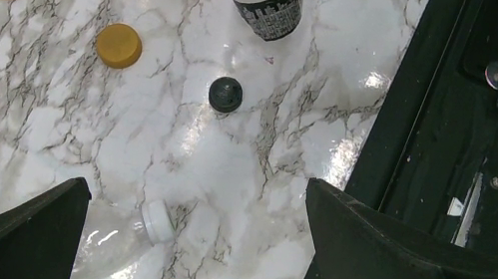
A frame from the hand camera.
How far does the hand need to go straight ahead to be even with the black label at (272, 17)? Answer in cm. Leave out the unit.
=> 18.2
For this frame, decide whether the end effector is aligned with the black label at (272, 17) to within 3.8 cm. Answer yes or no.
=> No
